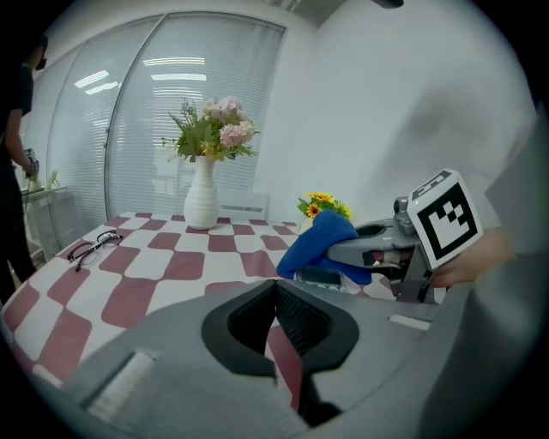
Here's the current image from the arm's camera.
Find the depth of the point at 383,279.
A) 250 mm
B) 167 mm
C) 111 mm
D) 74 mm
A
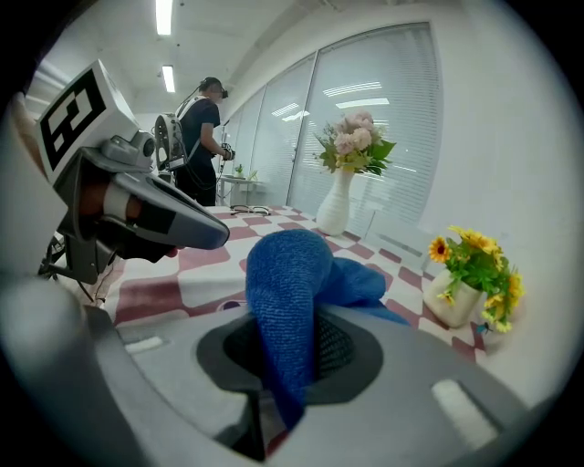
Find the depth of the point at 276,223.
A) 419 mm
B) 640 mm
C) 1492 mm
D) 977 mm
A
